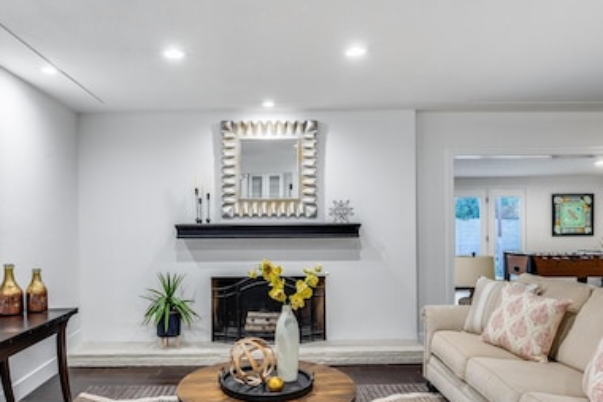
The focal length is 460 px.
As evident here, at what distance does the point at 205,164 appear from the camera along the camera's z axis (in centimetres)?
471

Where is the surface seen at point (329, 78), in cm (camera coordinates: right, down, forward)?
(21, -98, 378)

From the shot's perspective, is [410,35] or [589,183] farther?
[589,183]

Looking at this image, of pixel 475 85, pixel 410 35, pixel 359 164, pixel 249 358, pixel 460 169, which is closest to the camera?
pixel 249 358

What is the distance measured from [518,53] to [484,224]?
7.14 metres

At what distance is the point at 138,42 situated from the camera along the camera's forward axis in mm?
2954

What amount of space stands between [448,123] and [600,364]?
10.7 feet

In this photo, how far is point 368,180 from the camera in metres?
4.80

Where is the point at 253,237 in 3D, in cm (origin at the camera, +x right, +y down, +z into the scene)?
(-51, 39, 464)

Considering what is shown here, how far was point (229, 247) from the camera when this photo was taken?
466 cm

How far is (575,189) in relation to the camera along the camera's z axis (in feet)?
32.4

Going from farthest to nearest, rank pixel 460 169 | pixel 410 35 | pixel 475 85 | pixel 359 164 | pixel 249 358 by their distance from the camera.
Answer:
pixel 460 169 → pixel 359 164 → pixel 475 85 → pixel 410 35 → pixel 249 358

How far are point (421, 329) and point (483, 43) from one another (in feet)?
9.32

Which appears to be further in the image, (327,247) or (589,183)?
(589,183)

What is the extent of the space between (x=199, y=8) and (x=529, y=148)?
3855 mm

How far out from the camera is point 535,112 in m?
5.01

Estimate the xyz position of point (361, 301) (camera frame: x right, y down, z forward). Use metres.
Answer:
(0.60, 1.04, 4.69)

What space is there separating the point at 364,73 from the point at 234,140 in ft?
5.25

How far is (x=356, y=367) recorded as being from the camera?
4211 mm

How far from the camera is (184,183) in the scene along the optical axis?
4.68m

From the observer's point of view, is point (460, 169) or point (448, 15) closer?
point (448, 15)

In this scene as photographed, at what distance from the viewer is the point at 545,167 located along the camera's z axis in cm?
873

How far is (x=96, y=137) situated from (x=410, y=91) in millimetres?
3148
